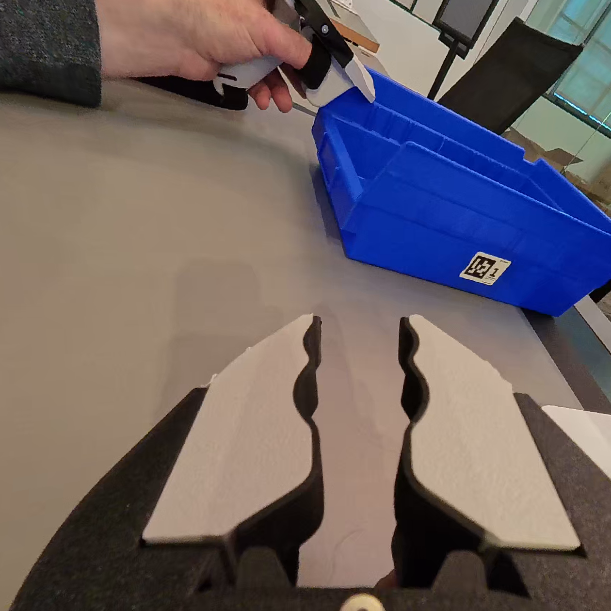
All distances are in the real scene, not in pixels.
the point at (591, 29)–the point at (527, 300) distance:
5988 mm
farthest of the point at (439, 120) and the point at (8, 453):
The point at (439, 120)
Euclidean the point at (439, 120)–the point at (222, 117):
239 mm
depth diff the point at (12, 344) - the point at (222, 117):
-276 mm
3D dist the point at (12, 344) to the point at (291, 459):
163 mm
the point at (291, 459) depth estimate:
73 mm
